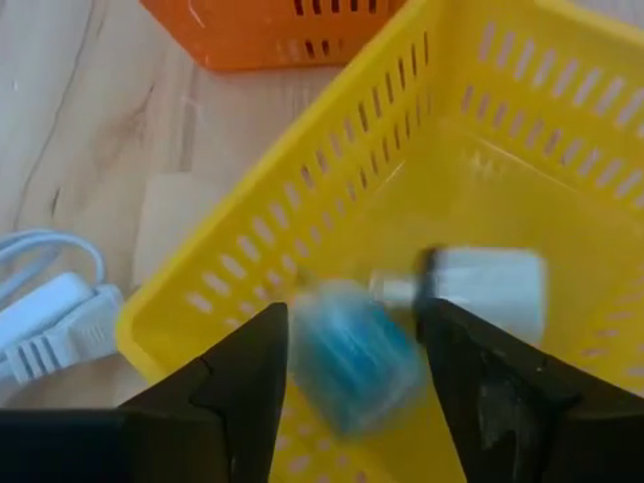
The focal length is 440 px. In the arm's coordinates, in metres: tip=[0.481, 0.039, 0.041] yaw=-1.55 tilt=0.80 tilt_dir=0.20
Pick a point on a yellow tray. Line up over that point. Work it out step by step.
Yellow tray: at (521, 126)
Going straight down, the gripper lands at: (366, 332)
Gap right in the image ≈ 0.059 m
Gap up in the image ≈ 0.079 m
Image right, in the arm's axes = (cos(yaw), sin(yaw)) = (cos(-1.55), sin(-1.55)) = (0.021, -1.000)
Image up, in the arm's axes = (-sin(yaw), cos(yaw)) = (1.000, 0.021)
Move = gap right × image right + gap up × image up = 0.059 × (0.021, -1.000) + 0.079 × (1.000, 0.021) = (0.080, -0.057) m
New position = tip + move = (0.481, 0.039) + (0.080, -0.057) = (0.561, -0.018) m
Distance to move = √(0.080² + (-0.057)²) = 0.098 m
Lined up before the move (within 0.02 m)? 0.098 ≥ 0.02, so no
